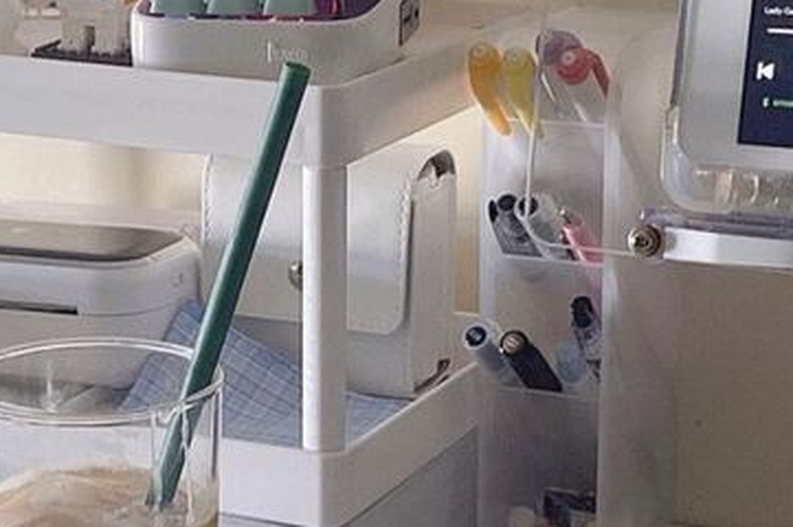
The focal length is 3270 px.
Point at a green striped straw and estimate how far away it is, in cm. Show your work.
Pixel: (229, 275)
Opposite edges: (154, 503), (295, 64)
Apparent span = sqrt((295 - 154)^2 + (503 - 64)^2) = 461 px
Physical span: about 12.0 cm
Depth = focal length * physical span / apparent span = 3270 * 12.0 / 461 = 85.1 cm
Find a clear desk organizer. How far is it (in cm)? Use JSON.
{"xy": [600, 420], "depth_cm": 102.1}
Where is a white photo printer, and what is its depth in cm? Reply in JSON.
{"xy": [5, 284], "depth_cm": 102.7}
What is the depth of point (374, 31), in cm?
96.8
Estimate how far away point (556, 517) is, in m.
1.044
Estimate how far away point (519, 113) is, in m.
1.008
